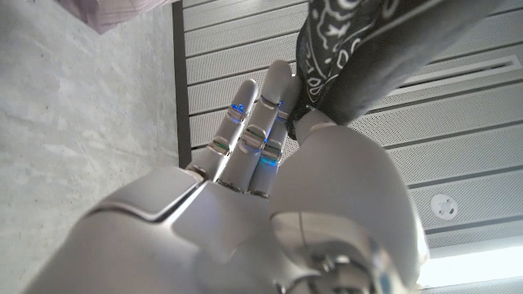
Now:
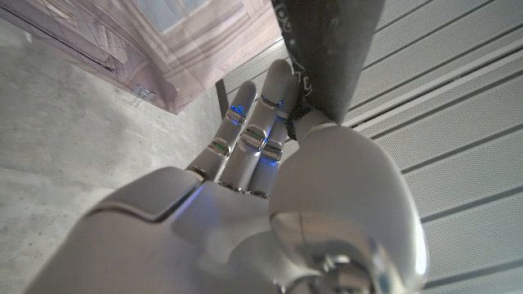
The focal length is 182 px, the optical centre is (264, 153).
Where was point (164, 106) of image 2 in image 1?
[81, 16]
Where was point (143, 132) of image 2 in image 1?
[48, 43]
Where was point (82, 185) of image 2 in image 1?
out of view
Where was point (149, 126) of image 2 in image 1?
[60, 37]
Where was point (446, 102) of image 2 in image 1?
[381, 107]
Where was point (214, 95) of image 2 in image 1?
[168, 27]
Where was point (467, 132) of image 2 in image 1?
[387, 136]
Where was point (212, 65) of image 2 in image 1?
out of view
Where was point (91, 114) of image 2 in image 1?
out of view
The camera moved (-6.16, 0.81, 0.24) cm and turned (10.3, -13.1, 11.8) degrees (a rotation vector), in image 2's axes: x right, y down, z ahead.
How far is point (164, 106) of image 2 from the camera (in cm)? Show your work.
In image 1: (81, 16)
Lens distortion: small, but non-square pixels can throw off triangulation
Estimated depth ≈ 60.4 cm
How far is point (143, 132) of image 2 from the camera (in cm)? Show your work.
In image 1: (48, 43)
Lens distortion: small, but non-square pixels can throw off triangulation
Estimated depth ≈ 68.0 cm
